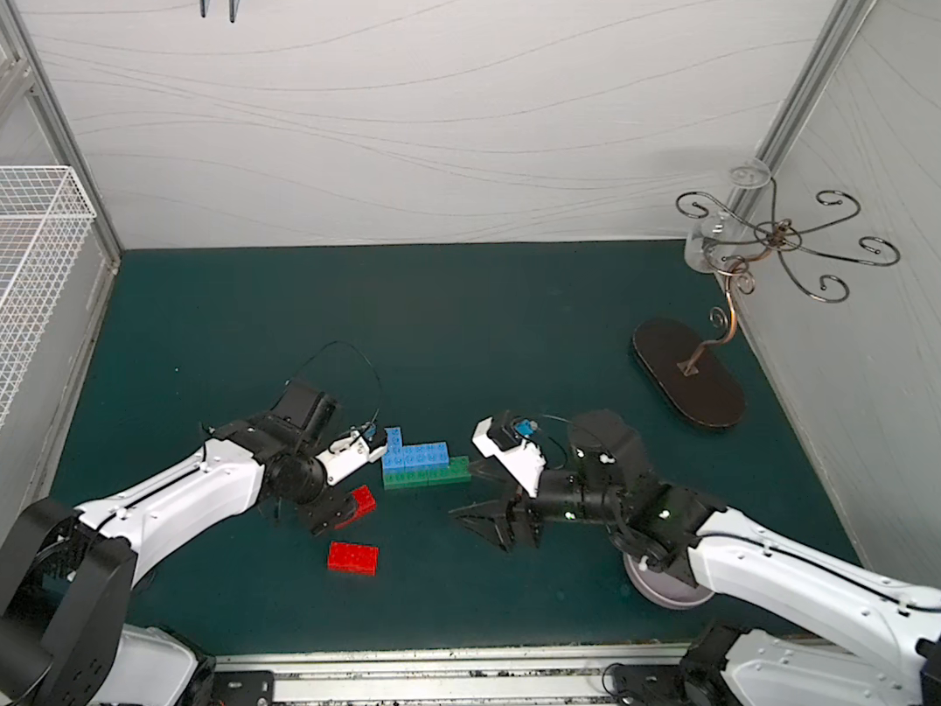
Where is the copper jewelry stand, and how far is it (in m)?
(706, 378), 1.035 m
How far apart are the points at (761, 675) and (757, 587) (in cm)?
15.1
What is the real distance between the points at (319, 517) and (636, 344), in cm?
61.7
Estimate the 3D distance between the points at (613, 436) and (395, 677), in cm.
41.9
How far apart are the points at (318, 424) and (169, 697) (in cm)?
30.0
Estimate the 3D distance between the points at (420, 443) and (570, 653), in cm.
32.9
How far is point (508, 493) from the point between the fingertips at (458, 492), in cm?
9.0
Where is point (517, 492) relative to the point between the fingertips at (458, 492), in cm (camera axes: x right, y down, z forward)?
5.6, -2.3, -7.6
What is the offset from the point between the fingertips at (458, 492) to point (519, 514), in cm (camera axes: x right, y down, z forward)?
5.7, -0.2, -8.9
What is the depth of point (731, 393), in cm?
102.3
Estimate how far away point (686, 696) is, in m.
0.680
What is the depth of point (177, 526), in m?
0.519
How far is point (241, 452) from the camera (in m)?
0.619
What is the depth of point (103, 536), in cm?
46.1
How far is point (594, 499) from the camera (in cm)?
67.4
